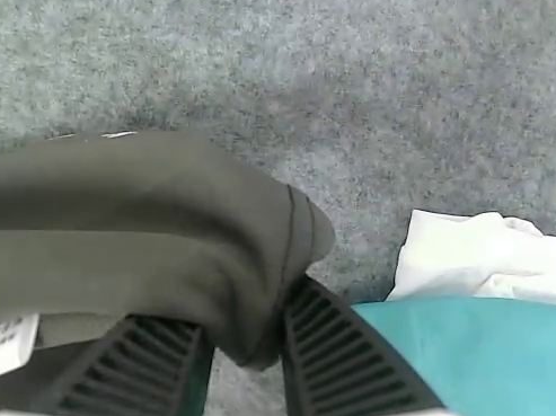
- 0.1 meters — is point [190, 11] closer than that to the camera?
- No.
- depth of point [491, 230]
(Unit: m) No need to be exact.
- About 0.25 meters.
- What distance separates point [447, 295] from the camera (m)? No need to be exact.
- About 0.24 meters.
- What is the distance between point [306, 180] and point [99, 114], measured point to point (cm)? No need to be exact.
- About 10 centimeters.
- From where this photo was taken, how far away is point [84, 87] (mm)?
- About 223 millimeters.
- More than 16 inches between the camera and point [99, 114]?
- No.
